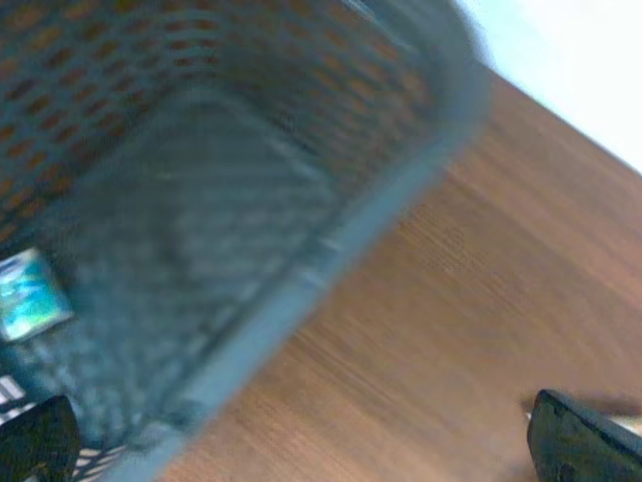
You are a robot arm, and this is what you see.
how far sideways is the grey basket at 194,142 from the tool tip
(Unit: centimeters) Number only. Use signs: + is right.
-12.2
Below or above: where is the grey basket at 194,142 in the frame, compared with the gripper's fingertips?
above
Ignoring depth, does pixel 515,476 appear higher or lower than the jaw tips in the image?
lower
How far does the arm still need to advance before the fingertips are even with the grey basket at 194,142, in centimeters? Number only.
42.9
